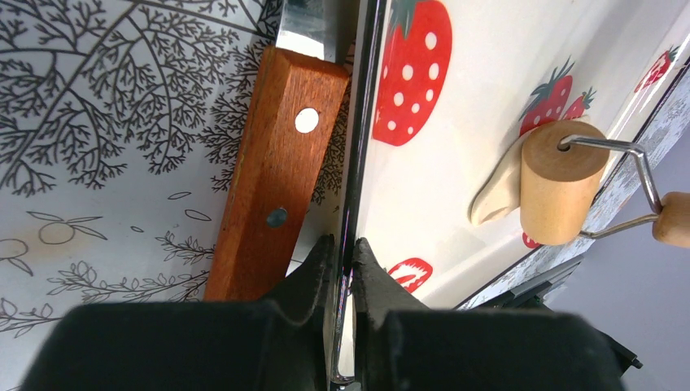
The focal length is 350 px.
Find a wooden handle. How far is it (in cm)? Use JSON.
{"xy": [300, 81], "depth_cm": 8.4}
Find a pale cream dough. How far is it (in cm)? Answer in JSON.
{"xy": [496, 199], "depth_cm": 22.3}
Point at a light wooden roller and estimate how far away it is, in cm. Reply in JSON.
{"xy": [566, 147], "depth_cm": 18.7}
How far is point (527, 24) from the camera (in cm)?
14.5
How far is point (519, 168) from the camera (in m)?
0.212
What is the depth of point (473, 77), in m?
0.144
